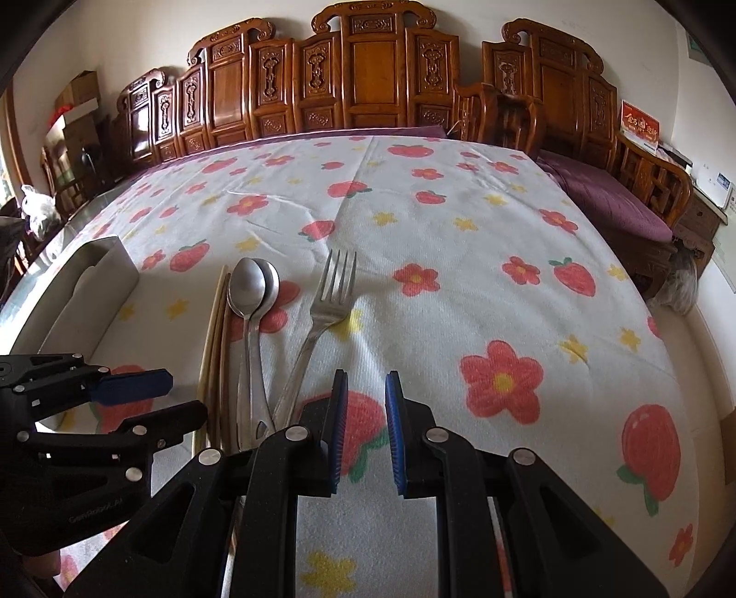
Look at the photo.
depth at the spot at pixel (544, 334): 0.17 meters
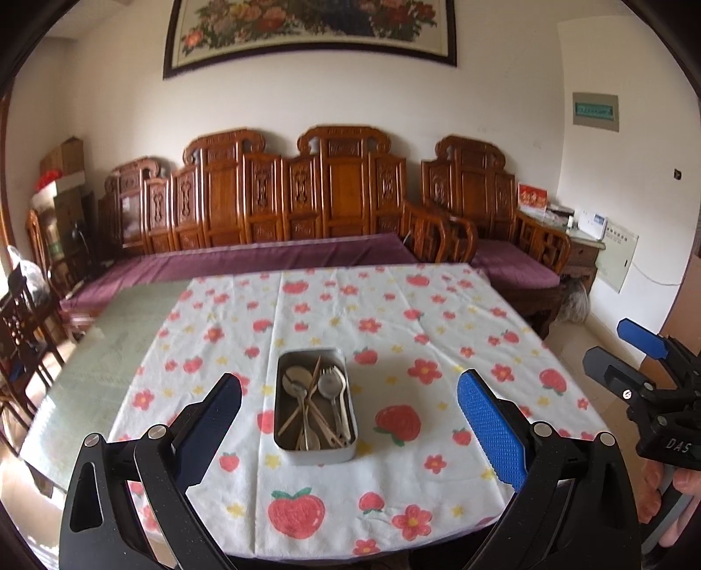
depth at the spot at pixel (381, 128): 1.33 meters
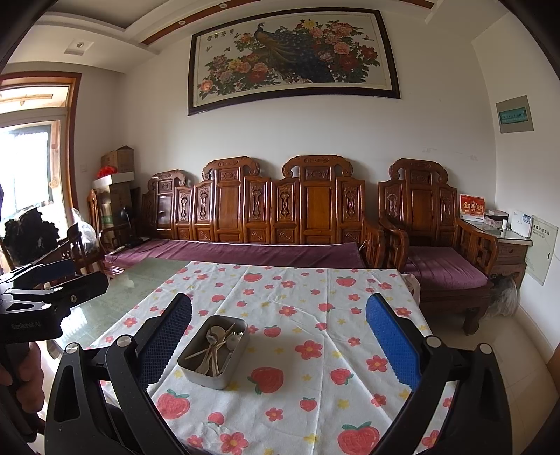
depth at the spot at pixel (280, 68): 1.35 meters
